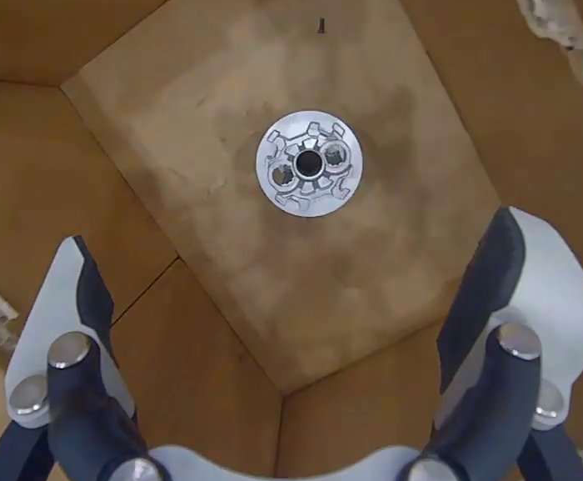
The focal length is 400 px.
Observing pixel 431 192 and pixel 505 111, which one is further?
pixel 431 192

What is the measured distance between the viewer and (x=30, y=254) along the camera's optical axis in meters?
0.19

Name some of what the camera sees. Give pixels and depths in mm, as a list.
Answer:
- tiny dark screw [321,26]: 243 mm

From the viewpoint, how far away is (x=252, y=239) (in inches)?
11.54

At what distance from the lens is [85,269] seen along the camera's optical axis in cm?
10.7

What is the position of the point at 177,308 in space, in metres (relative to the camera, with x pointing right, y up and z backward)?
(-0.074, -0.045, -0.269)

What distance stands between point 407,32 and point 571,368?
0.23m

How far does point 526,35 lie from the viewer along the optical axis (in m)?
0.13

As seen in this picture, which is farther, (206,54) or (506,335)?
(206,54)

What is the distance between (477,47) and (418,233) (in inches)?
5.52

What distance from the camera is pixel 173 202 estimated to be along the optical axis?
0.29 m

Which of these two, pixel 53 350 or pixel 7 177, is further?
pixel 7 177

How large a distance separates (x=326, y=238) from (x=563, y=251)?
0.21m

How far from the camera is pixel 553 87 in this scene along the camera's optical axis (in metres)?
0.14

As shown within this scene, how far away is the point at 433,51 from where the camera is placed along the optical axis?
9.08 inches

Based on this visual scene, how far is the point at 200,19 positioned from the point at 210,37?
0.042ft

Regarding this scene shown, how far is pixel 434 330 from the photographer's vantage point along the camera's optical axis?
296 millimetres

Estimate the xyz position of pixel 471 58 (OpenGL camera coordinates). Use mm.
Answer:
(90, 89, -187)
